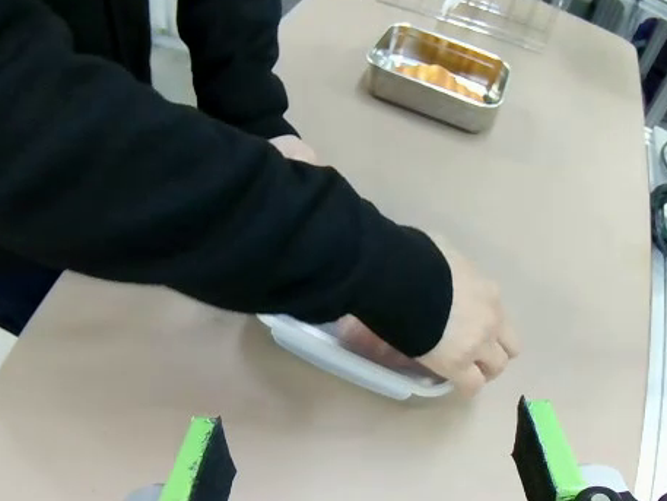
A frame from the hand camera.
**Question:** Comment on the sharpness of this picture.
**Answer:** The picture is somewhat soft, with fine detail looking a little blurred.

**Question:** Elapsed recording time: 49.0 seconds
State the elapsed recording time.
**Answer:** The elapsed recording time is 49.0 seconds.

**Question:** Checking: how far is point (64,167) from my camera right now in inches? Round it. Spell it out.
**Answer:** ten inches

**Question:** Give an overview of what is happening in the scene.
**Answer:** A person in a black long-sleeved top is reaching over a table and handling a container with a pale, translucent rim or lid. A rectangular metal container with something orange inside sits farther back. Two gripper fingers with bright green patches show at the bottom of the view.

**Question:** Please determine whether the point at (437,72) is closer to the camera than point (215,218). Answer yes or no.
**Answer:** no

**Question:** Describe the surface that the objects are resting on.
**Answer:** They rest on a plain, smooth beige tabletop.

